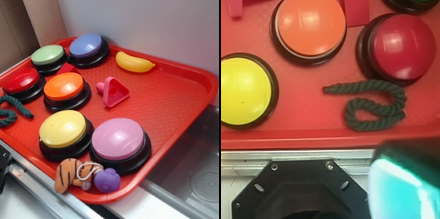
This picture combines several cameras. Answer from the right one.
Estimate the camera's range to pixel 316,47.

Maybe 26.1 centimetres.

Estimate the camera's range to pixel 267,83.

Maybe 25.2 centimetres.

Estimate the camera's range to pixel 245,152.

Maybe 27.5 centimetres.

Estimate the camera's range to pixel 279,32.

Maybe 25.5 centimetres.

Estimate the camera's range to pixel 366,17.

Maybe 29.6 centimetres.

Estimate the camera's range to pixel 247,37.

Maybe 27.4 centimetres.

